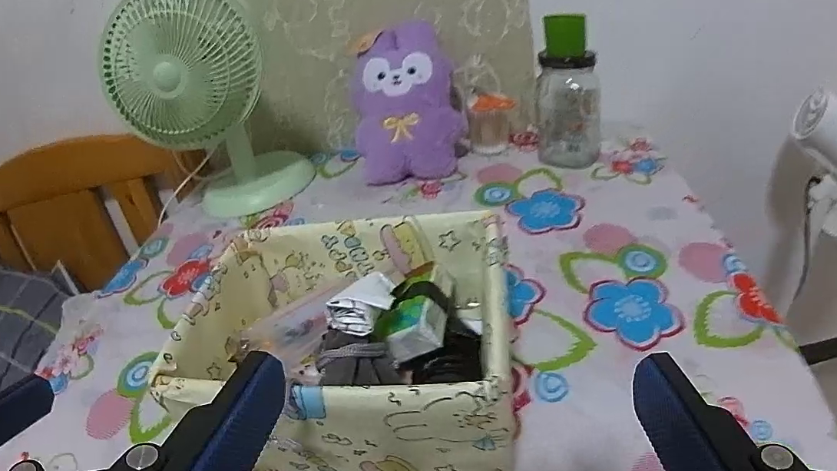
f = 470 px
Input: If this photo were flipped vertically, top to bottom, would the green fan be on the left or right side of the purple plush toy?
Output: left
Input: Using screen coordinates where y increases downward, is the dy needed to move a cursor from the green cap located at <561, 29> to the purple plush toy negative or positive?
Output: positive
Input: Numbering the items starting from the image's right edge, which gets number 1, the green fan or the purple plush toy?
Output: the purple plush toy
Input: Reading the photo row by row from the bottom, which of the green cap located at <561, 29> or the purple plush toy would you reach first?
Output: the purple plush toy
